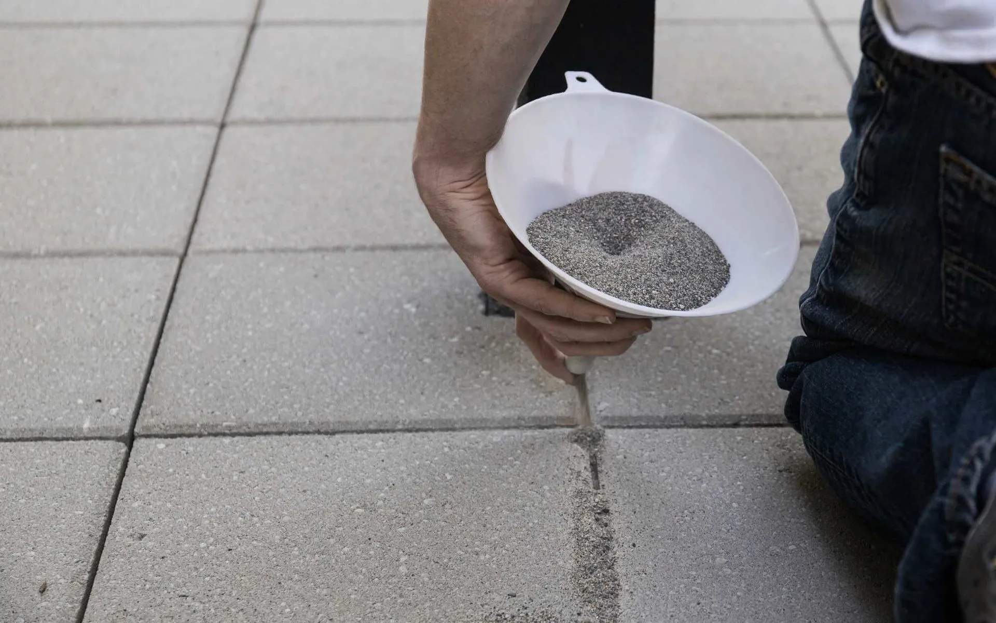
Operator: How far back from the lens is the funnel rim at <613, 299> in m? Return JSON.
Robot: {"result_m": 0.91}
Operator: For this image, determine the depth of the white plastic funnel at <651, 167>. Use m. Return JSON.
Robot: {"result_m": 1.06}
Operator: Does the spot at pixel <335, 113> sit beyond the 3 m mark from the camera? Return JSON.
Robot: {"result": false}
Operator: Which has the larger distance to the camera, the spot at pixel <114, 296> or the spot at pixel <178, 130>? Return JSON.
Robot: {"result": "spot at pixel <178, 130>"}
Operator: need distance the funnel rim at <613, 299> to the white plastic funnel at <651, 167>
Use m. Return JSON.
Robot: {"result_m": 0.18}
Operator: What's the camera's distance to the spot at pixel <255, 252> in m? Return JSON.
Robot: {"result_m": 1.27}
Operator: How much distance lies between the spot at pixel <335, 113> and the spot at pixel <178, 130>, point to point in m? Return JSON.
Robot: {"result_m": 0.16}
